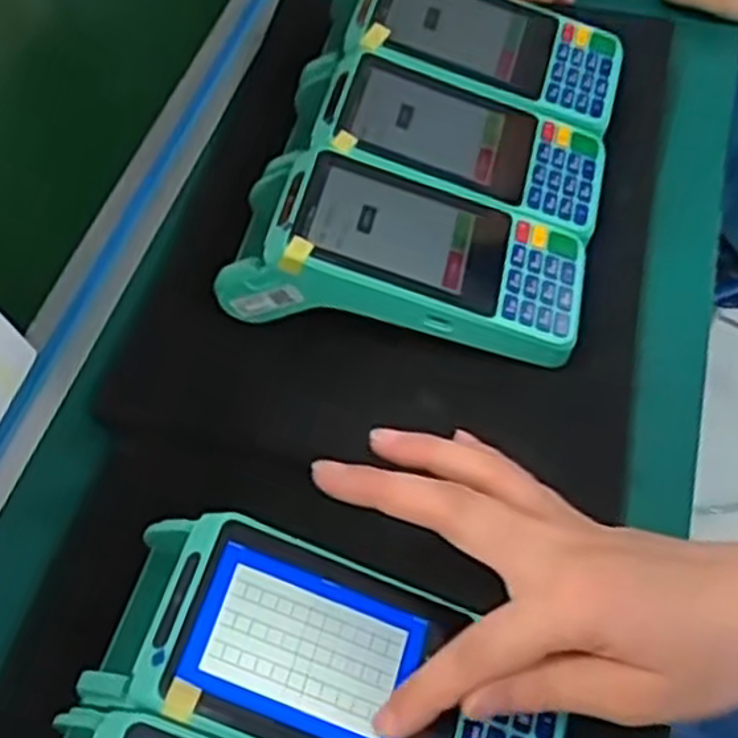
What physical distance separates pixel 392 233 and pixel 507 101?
12.0 cm

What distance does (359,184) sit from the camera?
0.447 m

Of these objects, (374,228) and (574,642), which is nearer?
(574,642)

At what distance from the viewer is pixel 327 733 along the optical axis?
0.309 metres

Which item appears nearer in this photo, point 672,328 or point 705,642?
point 705,642

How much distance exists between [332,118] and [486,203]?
0.289 ft

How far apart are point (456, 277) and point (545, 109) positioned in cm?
13.1

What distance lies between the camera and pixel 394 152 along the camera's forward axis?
465mm

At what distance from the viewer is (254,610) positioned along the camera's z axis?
1.059ft

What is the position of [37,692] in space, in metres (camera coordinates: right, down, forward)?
(-0.159, 0.156, 0.428)

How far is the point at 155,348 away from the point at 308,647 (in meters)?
0.198

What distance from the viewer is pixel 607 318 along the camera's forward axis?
1.520ft

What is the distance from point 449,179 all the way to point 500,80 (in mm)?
77

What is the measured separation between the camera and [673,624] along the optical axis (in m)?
0.299

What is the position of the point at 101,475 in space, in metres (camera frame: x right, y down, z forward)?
(-0.132, 0.053, 0.443)

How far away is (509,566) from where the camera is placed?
0.317 m

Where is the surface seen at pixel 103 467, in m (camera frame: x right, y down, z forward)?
(-0.131, 0.049, 0.442)

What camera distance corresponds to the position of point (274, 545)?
1.102 feet

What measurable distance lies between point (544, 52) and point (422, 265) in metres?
0.174

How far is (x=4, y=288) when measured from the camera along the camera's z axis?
1487mm

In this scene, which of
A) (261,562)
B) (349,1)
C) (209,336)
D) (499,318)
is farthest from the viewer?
(349,1)

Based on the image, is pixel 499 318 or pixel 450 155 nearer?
pixel 499 318

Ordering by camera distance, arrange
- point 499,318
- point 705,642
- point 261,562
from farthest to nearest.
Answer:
point 499,318 > point 261,562 > point 705,642
